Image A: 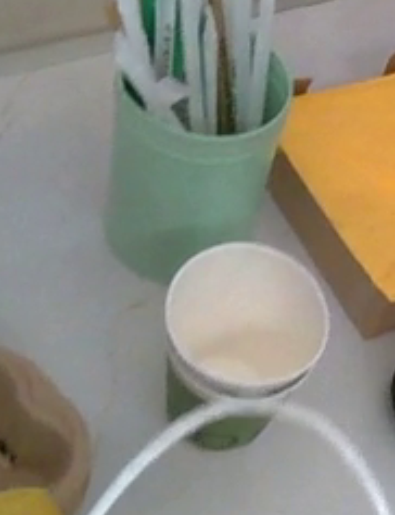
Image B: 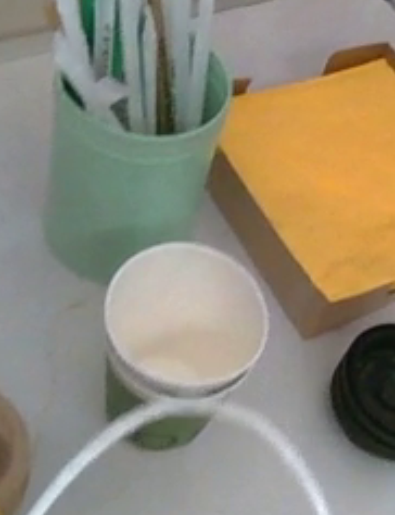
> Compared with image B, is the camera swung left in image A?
yes
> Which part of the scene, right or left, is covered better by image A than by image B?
left
